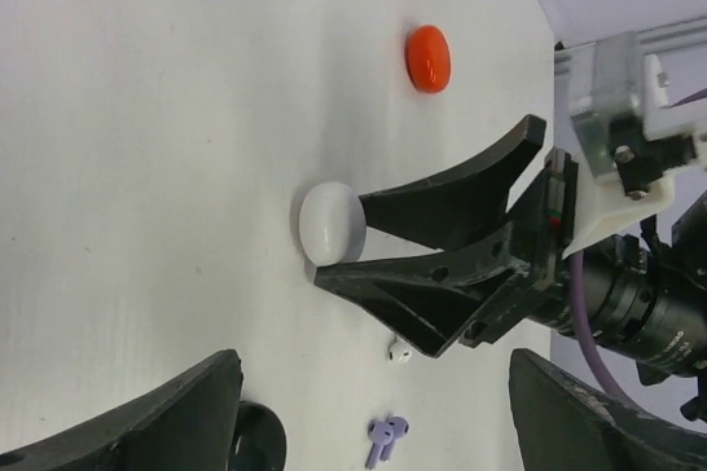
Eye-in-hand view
From the fingertips, the distance to the red disc comes to 30.1 cm.
